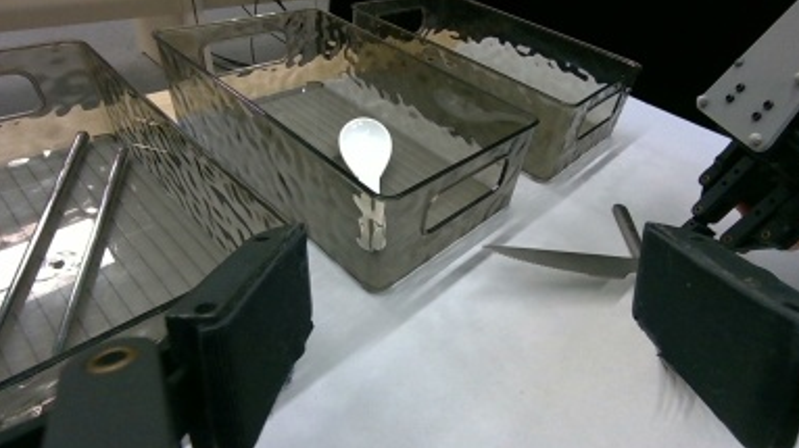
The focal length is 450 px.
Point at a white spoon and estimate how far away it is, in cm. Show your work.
Position in the image: (366, 138)
Edges: (338, 144), (388, 160)
Size in the image = sqrt((388 - 338)^2 + (160 - 144)^2) = 52 px
Real size ≈ 4.2 cm
Depth = focal length * real size / size in the image = 450 * 4.2 / 52 = 36.3 cm
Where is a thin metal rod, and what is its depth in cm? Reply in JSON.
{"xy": [40, 242], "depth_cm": 26.3}
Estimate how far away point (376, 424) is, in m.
0.21
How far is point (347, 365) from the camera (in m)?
0.24
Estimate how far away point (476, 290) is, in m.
0.29
